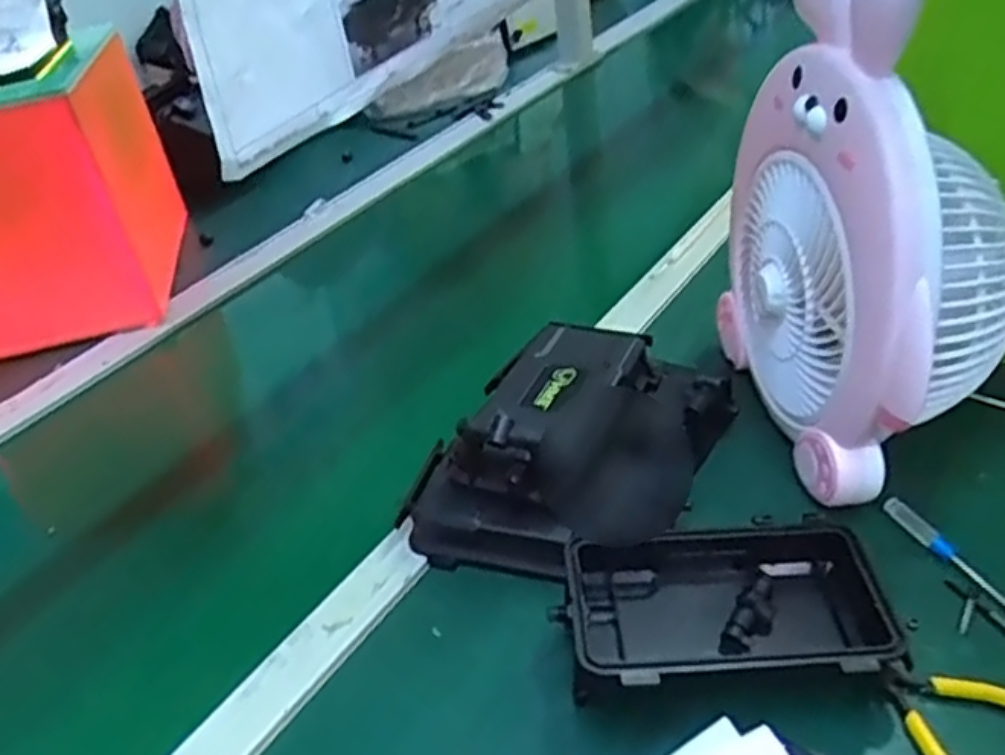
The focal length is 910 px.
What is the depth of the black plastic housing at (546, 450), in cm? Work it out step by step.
Endpoints: (642, 335), (509, 572)
True size ≈ 19.5 cm
Size in the image = sqrt((642 - 509)^2 + (572 - 335)^2) = 272 px
Distance = focal length * true size / size in the image = 910 * 19.5 / 272 = 65.2 cm
